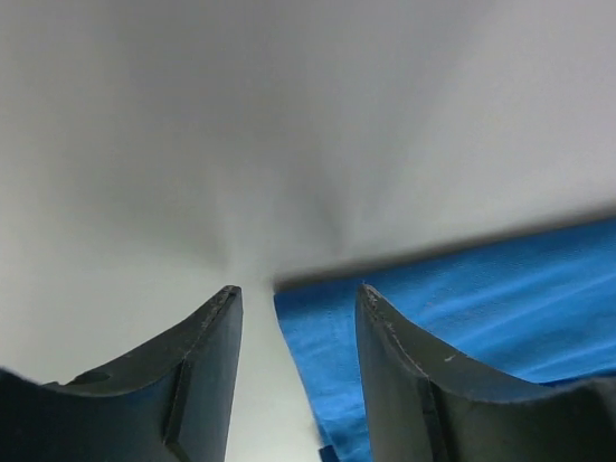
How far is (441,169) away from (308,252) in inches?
2.06

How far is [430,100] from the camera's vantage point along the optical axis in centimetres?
12.6

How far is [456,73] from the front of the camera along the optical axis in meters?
0.123

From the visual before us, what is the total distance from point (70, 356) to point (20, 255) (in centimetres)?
5.5

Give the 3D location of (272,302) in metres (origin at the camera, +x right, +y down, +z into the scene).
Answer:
(-0.014, 0.028, 0.169)

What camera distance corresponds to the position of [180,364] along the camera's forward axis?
82 millimetres

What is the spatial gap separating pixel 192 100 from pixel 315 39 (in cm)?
3.6

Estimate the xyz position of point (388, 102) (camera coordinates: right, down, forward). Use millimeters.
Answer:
(23, -36, 125)

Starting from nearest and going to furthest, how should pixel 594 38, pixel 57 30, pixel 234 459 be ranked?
pixel 57 30
pixel 594 38
pixel 234 459

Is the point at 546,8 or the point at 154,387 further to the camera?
the point at 546,8

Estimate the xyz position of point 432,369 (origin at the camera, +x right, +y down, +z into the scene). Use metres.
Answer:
(0.022, 0.025, 0.079)

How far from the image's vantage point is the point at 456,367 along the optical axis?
0.264 feet

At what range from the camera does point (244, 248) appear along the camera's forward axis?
0.150 m

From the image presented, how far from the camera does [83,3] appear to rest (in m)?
0.098

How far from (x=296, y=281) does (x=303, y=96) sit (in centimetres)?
7.1

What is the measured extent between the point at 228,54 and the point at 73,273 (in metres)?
0.091

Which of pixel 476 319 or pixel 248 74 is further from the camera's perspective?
pixel 476 319

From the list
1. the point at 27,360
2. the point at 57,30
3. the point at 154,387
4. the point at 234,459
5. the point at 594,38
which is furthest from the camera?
the point at 234,459

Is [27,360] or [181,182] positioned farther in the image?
[27,360]

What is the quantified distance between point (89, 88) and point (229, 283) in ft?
0.259

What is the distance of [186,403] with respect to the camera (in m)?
0.079

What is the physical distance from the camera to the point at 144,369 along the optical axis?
0.255 feet

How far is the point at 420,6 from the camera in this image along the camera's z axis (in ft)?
0.362
